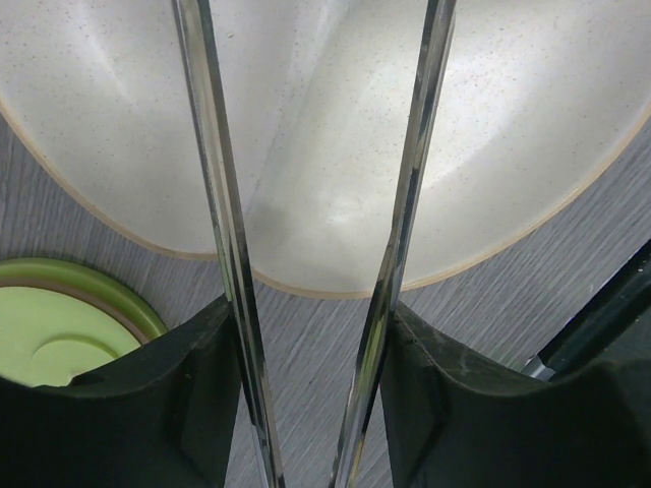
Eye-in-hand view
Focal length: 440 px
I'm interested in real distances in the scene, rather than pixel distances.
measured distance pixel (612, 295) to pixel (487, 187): 12 centimeters
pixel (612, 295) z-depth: 22 centimeters
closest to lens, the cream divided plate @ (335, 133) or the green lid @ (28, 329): the cream divided plate
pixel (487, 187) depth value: 15 centimeters
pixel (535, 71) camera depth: 14 centimeters
